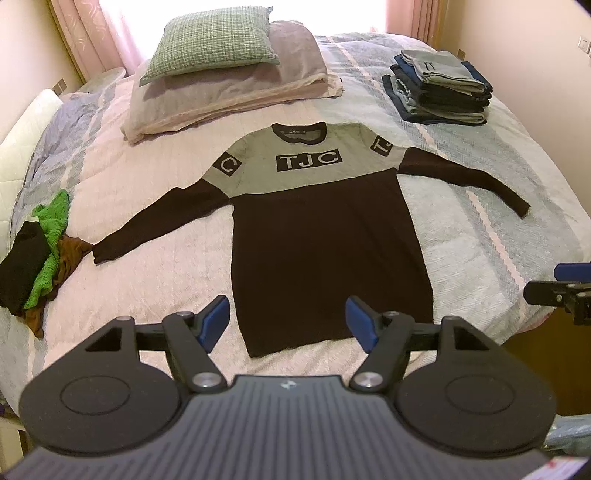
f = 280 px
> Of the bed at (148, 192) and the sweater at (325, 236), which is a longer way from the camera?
The bed
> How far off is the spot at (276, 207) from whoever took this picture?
~604mm
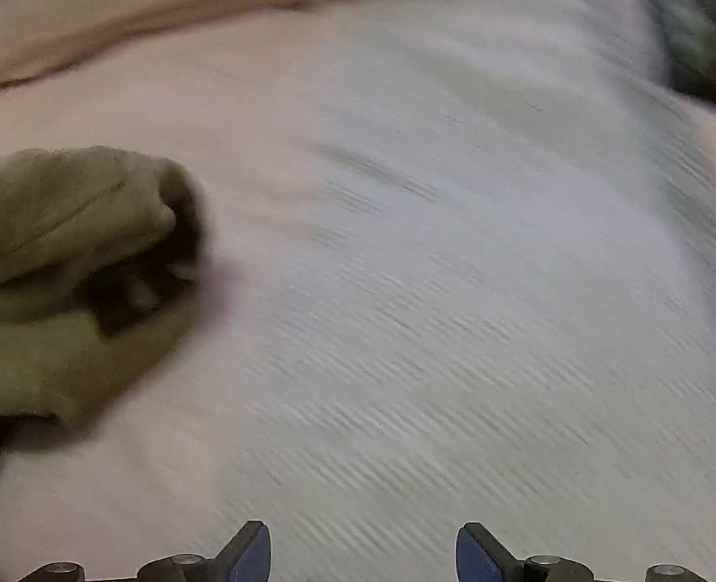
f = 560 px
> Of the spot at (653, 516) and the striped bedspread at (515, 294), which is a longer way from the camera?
The striped bedspread at (515, 294)
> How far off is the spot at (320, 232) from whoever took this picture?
~307mm
